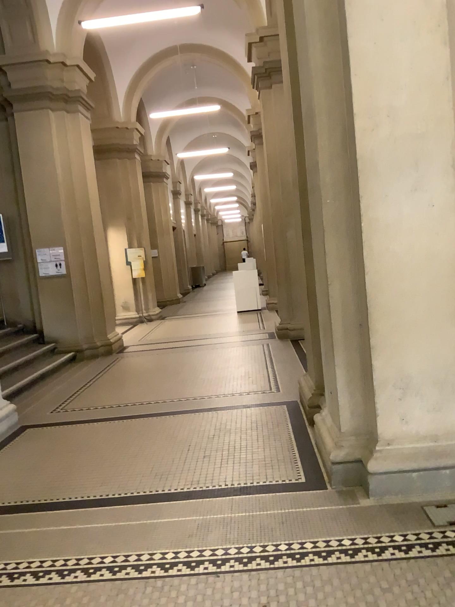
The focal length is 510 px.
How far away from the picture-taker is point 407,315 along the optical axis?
2.84 m

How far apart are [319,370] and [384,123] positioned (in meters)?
1.92

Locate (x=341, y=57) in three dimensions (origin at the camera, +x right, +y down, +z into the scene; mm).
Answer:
(622, -1349, 2787)

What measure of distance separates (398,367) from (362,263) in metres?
0.63

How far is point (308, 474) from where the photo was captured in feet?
10.6

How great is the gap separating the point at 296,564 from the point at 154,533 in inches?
31.8

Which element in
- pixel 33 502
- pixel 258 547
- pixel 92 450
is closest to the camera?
pixel 258 547

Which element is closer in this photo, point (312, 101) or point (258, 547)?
point (258, 547)

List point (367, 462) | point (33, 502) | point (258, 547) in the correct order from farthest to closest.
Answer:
point (33, 502) → point (367, 462) → point (258, 547)

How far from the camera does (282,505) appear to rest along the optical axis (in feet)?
9.45

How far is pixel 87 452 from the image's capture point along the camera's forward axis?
402cm

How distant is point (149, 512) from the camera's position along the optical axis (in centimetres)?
295

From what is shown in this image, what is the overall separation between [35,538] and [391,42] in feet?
10.9

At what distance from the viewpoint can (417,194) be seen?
2768 mm

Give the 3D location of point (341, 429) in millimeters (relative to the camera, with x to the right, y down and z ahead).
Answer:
(690, 779, 3090)

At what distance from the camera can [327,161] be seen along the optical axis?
2.97 metres

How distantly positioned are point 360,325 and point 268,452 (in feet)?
4.13

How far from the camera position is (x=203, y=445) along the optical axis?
3896mm

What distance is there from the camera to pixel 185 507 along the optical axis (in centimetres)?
296

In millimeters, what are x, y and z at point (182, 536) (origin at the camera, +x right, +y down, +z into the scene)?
(-241, 1229, 2656)

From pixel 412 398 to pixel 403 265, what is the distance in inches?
29.8

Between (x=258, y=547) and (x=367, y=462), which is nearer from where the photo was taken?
(x=258, y=547)
